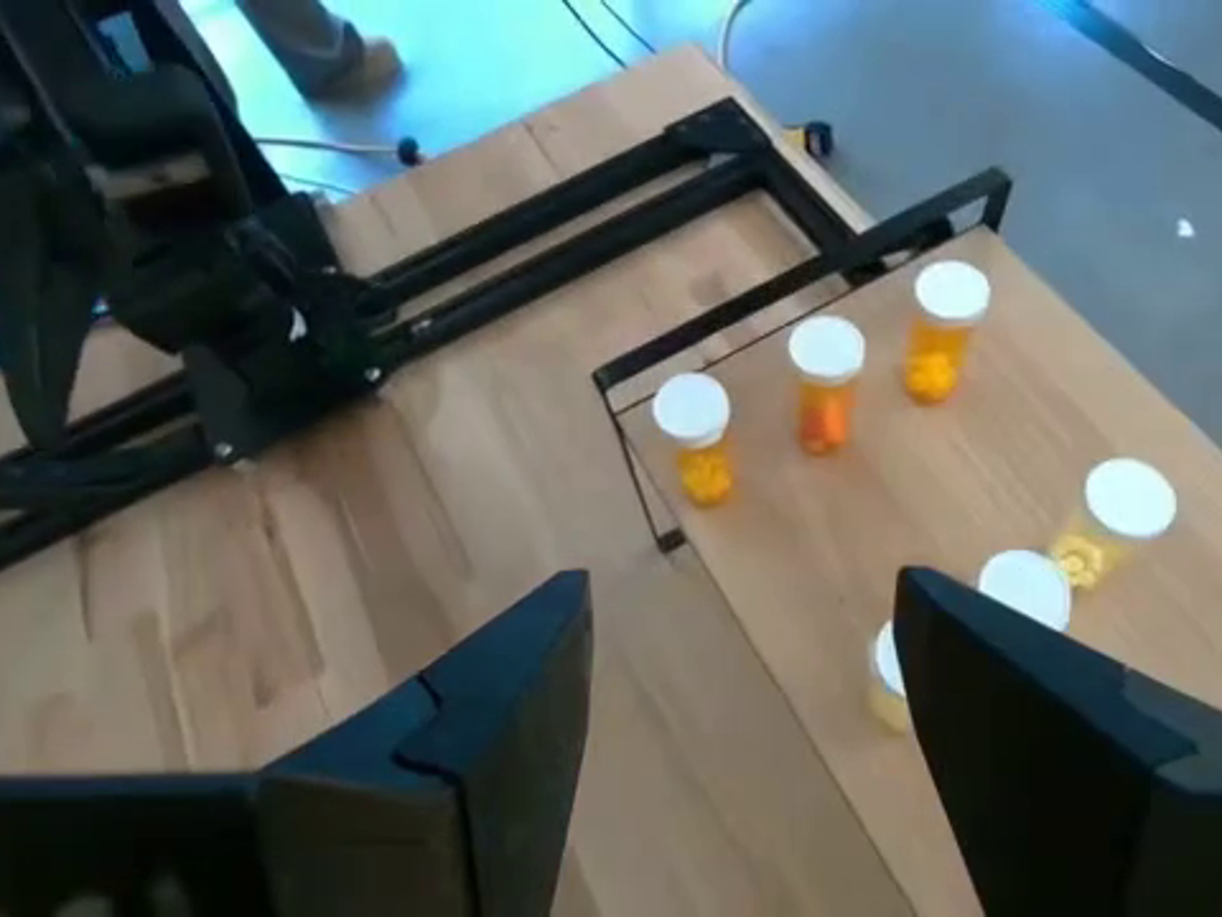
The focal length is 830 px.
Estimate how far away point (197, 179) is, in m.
0.275
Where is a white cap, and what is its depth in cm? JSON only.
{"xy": [1129, 487], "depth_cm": 25.4}
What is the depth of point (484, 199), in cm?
63.7
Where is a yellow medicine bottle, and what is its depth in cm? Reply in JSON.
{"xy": [828, 342], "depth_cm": 29.4}
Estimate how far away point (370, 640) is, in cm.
48.1
